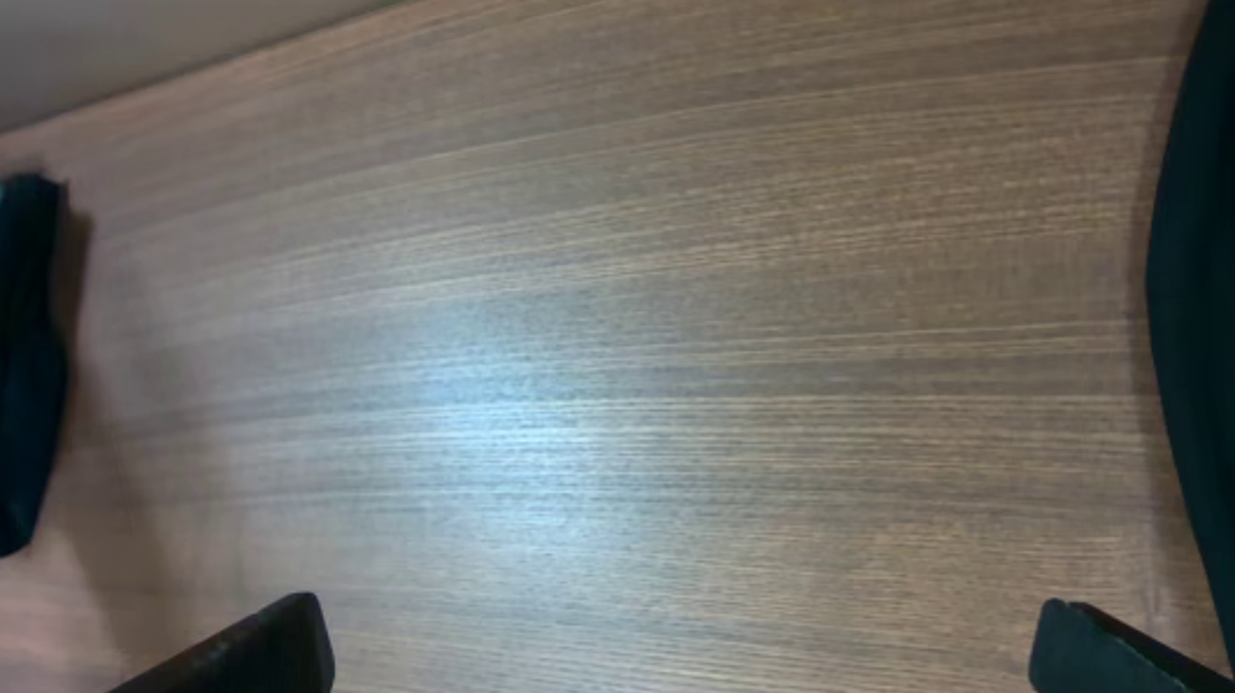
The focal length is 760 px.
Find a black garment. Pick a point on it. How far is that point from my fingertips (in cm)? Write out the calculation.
Where the fingertips would meet: at (695, 635), depth ~ 9.5 cm
Black garment: at (15, 375), depth ~ 48.3 cm
Ahead = object depth - fingertip depth = 48.3 - 9.5 = 38.8 cm
Right of the fingertips ~ -44.1 cm
Down from the fingertips ~ -2.4 cm
Distance = sqrt(ahead**2 + right**2 + down**2) = sqrt(38.8**2 + (-44.1)**2 + (-2.4)**2) = 58.8 cm
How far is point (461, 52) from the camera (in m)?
0.401
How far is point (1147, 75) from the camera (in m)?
0.273
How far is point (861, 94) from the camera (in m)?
0.313
